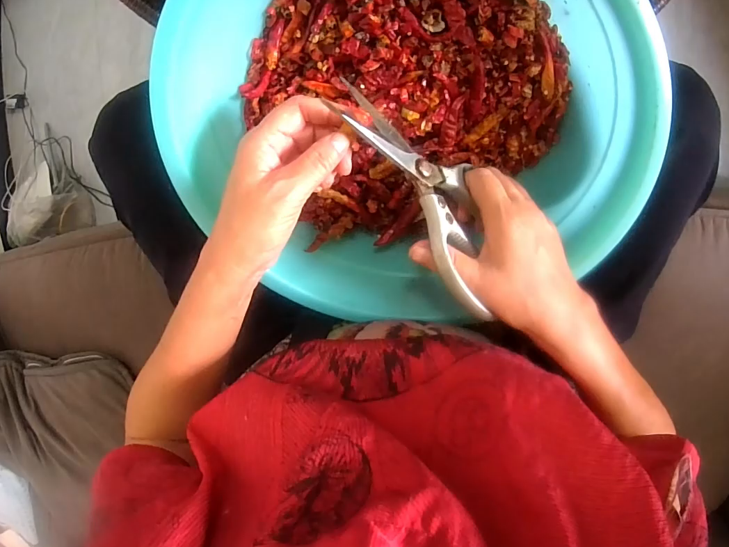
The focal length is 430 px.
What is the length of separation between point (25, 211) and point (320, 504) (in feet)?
2.941

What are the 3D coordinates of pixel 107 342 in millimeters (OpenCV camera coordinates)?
(-356, 95, 514)

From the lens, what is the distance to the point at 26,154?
0.806 meters

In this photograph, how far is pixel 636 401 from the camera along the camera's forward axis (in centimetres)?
30.2

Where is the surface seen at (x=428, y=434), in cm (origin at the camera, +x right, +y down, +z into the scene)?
(4.4, 10.4, 26.4)

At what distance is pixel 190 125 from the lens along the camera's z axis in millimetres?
274

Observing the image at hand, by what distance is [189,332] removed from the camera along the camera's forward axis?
0.963ft

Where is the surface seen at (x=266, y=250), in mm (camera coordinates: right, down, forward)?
(-62, -15, 266)

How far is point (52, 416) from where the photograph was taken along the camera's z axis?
505mm

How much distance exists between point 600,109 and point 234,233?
29.5 centimetres

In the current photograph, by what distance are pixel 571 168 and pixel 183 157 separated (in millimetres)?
315

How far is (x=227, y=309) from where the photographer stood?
0.286 meters

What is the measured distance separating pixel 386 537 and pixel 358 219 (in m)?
0.266

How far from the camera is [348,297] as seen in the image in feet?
1.188

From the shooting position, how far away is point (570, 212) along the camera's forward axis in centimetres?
33.7

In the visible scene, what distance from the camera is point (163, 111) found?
0.247m
